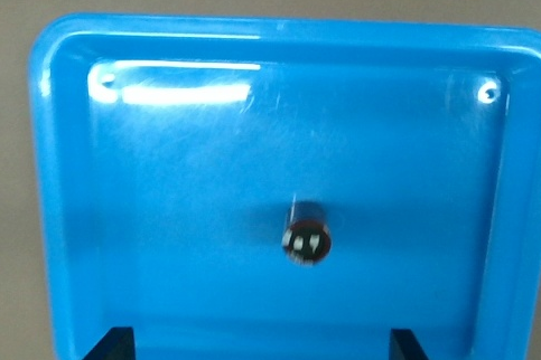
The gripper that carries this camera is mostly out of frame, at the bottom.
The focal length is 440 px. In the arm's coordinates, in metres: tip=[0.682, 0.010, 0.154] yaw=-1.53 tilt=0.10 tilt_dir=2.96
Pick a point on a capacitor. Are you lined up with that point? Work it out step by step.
Capacitor: pixel (306, 234)
Where the gripper would land: (279, 236)
Gap right in the picture ≈ 0.019 m
Gap up in the picture ≈ 0.015 m
Picture right, in the arm's axes = (cos(yaw), sin(yaw)) = (cos(-1.53), sin(-1.53)) = (0.041, -0.999)
Picture up, in the arm's axes = (-sin(yaw), cos(yaw)) = (0.999, 0.041)
Move = gap right · picture right + gap up · picture up = 0.019 · (0.041, -0.999) + 0.015 · (0.999, 0.041) = (0.016, -0.018) m
Goal = tip + move = (0.682, 0.010) + (0.016, -0.018) = (0.698, -0.008) m
Length of the move = √(0.016² + (-0.018)²) = 0.024 m
Lined up (within 0.02 m)? 0.024 ≥ 0.02, so no
